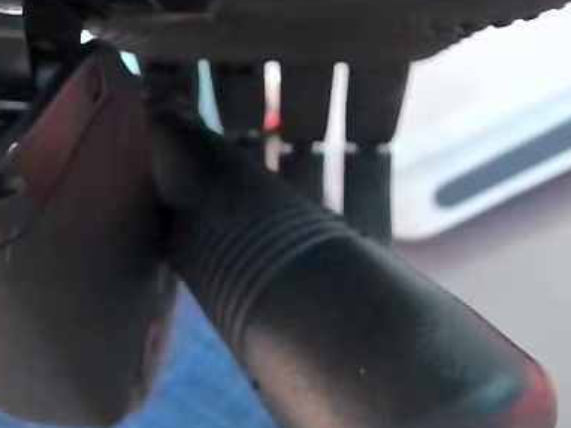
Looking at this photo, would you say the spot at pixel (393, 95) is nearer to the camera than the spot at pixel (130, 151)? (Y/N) N
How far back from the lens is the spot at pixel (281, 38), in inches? 2.7
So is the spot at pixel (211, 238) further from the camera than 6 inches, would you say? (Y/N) N
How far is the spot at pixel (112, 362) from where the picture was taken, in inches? 2.9
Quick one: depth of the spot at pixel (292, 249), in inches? 2.6
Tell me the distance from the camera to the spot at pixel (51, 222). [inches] 2.3
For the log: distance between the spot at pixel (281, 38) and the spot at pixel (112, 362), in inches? 2.3
